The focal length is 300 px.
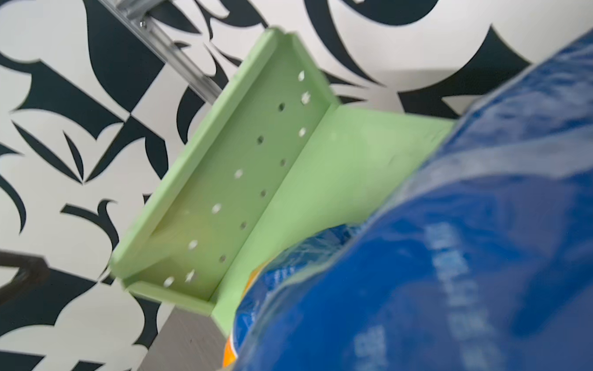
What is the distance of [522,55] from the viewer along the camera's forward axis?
255mm

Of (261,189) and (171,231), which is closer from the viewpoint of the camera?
(171,231)

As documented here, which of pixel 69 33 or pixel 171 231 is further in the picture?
pixel 69 33

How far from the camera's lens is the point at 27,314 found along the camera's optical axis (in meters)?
0.596

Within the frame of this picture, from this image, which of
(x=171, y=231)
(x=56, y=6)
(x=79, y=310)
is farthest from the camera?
(x=79, y=310)

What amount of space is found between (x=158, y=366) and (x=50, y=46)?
0.619 metres

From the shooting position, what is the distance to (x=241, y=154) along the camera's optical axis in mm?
224

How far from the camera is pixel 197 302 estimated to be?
223mm

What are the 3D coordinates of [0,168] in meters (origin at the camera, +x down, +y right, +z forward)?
(-0.027, -0.509, 0.532)

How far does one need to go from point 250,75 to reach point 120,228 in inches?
24.20

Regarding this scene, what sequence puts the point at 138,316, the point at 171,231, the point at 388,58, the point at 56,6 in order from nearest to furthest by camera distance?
the point at 171,231, the point at 388,58, the point at 56,6, the point at 138,316

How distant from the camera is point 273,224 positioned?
24.4cm

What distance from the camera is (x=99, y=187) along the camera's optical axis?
631 millimetres

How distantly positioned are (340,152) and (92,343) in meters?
0.765

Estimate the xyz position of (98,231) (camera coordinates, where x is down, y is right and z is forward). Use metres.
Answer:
(0.094, -0.422, 0.647)

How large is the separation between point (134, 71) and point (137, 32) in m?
0.069

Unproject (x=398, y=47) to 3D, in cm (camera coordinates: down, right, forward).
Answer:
(-14.0, 11.1, 32.5)

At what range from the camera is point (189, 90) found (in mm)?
706

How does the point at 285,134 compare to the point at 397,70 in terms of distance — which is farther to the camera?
the point at 397,70

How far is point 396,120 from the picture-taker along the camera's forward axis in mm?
220

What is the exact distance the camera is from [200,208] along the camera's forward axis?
214 millimetres

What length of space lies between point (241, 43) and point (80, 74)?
0.325m

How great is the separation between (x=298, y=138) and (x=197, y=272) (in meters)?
0.130
